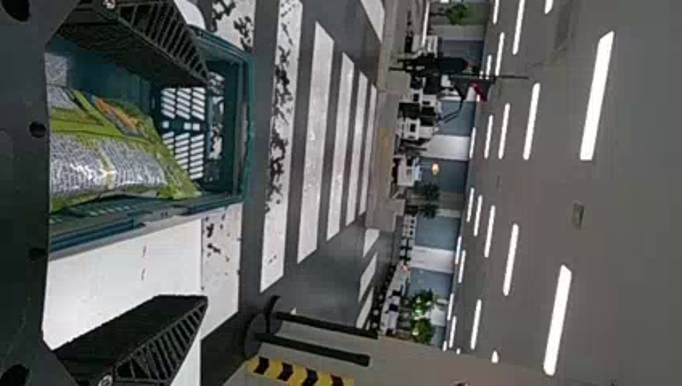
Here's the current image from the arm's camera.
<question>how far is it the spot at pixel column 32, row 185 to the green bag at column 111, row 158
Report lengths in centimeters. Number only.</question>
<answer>25.2</answer>
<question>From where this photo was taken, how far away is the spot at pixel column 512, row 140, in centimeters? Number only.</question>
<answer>711.0</answer>
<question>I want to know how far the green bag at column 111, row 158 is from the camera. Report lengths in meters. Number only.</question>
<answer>0.331</answer>
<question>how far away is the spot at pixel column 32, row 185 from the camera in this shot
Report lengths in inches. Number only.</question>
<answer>4.4</answer>
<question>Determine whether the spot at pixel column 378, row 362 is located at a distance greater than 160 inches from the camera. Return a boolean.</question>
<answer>False</answer>
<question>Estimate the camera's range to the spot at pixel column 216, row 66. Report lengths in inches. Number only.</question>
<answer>18.4</answer>
